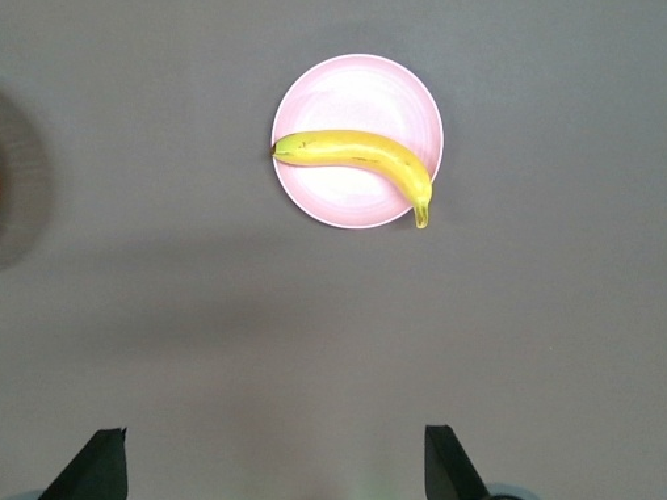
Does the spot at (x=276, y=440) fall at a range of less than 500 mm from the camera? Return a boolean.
False

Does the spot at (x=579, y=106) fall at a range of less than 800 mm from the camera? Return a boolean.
True

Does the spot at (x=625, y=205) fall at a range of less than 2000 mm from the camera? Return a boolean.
True

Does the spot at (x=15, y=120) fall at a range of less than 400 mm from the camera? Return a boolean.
False

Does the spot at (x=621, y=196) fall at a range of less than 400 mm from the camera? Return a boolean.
False

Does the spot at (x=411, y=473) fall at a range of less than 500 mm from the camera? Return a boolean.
False

